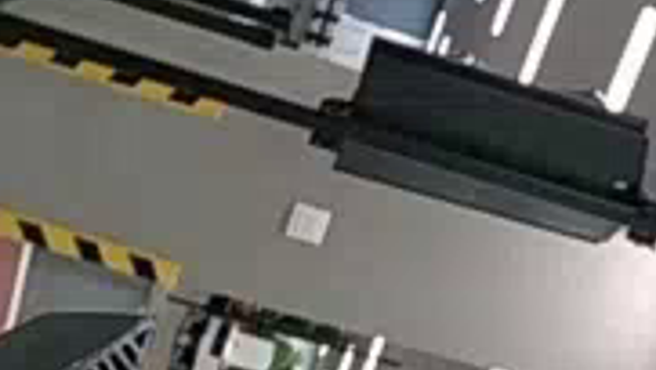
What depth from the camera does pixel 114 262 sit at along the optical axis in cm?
274.9

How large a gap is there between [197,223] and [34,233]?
20.62 inches

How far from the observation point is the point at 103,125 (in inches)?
101.84

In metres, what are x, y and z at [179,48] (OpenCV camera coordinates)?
(-0.496, -0.470, 2.739)

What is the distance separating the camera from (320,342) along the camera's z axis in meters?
9.58

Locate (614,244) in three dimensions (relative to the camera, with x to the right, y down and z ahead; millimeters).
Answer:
(978, 207, 2609)

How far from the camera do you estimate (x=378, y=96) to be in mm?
1770

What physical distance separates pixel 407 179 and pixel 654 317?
133.4cm

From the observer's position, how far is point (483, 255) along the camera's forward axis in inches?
104.57

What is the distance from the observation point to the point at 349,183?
2599 mm

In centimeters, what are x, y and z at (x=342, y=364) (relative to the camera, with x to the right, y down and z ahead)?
(22.3, 211.8, 980.1)

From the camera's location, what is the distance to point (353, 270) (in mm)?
2703

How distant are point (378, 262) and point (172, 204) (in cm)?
69.9

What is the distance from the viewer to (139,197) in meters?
2.67

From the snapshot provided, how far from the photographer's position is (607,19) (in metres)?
5.01
